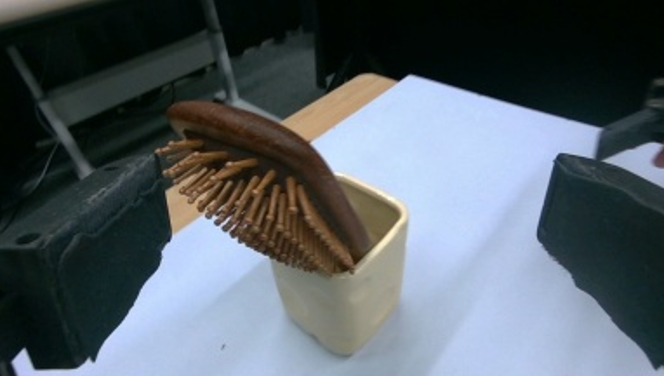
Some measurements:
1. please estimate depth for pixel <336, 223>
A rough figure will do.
Roughly 19 centimeters
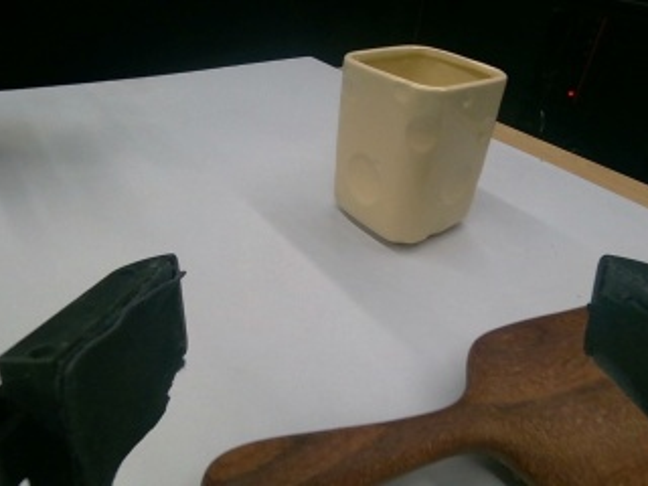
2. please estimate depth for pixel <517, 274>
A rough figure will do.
Roughly 28 centimeters
